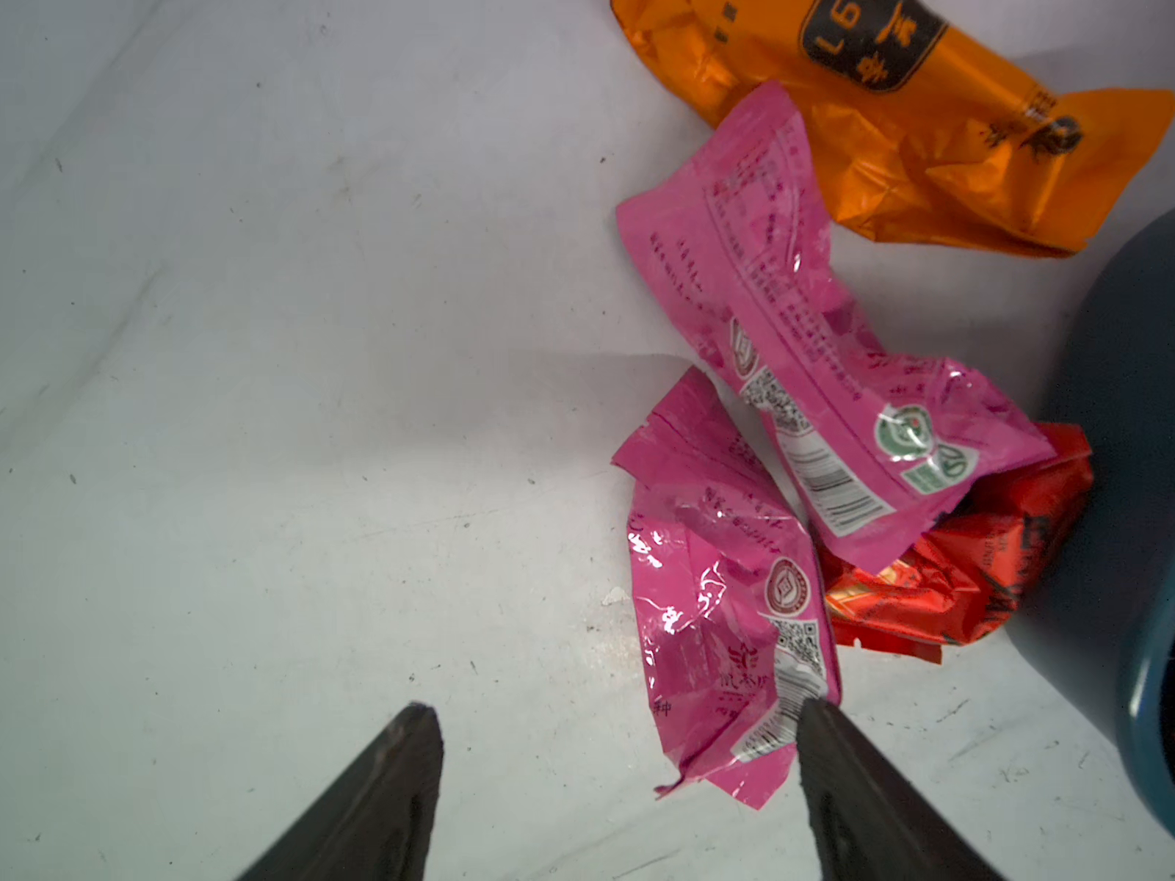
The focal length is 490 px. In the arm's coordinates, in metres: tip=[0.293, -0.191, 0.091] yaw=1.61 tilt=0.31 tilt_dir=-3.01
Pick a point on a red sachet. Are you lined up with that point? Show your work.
Red sachet: pixel (943, 587)
Spot straight below the gripper: (597, 560)
Offset right in the picture ≈ 0.091 m
Offset up in the picture ≈ 0.007 m, ignoring height (the point only appears below the landing spot because of the viewpoint)
Picture right, in the arm's axes = (cos(yaw), sin(yaw)) = (cos(1.61), sin(1.61)) = (-0.039, 0.999)
Picture up, in the arm's axes = (-sin(yaw), cos(yaw)) = (-0.999, -0.039)
Move = offset right × picture right + offset up × picture up = 0.091 × (-0.039, 0.999) + 0.007 × (-0.999, -0.039) = (-0.011, 0.091) m
Target = tip + move = (0.293, -0.191) + (-0.011, 0.091) = (0.282, -0.100) m
Distance to move = √((-0.011)² + 0.091²) = 0.092 m
Lined up (within 0.02 m)? 0.092 ≥ 0.02, so no
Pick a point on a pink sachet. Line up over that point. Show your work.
Pink sachet: pixel (814, 360)
Spot straight below the gripper: (597, 560)
Offset right in the picture ≈ 0.049 m
Offset up in the picture ≈ 0.063 m
Picture right, in the arm's axes = (cos(yaw), sin(yaw)) = (cos(1.61), sin(1.61)) = (-0.039, 0.999)
Picture up, in the arm's axes = (-sin(yaw), cos(yaw)) = (-0.999, -0.039)
Move = offset right × picture right + offset up × picture up = 0.049 × (-0.039, 0.999) + 0.063 × (-0.999, -0.039) = (-0.065, 0.046) m
Target = tip + move = (0.293, -0.191) + (-0.065, 0.046) = (0.228, -0.145) m
Distance to move = √((-0.065)² + 0.046²) = 0.080 m
Already lined up (within 0.02 m)? 0.080 ≥ 0.02, so no
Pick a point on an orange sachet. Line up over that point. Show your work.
Orange sachet: pixel (905, 130)
Spot straight below the gripper: (597, 560)
Offset right in the picture ≈ 0.074 m
Offset up in the picture ≈ 0.114 m
Picture right, in the arm's axes = (cos(yaw), sin(yaw)) = (cos(1.61), sin(1.61)) = (-0.039, 0.999)
Picture up, in the arm's axes = (-sin(yaw), cos(yaw)) = (-0.999, -0.039)
Move = offset right × picture right + offset up × picture up = 0.074 × (-0.039, 0.999) + 0.114 × (-0.999, -0.039) = (-0.117, 0.069) m
Target = tip + move = (0.293, -0.191) + (-0.117, 0.069) = (0.176, -0.122) m
Distance to move = √((-0.117)² + 0.069²) = 0.136 m
Already lined up (within 0.02 m)? 0.136 ≥ 0.02, so no
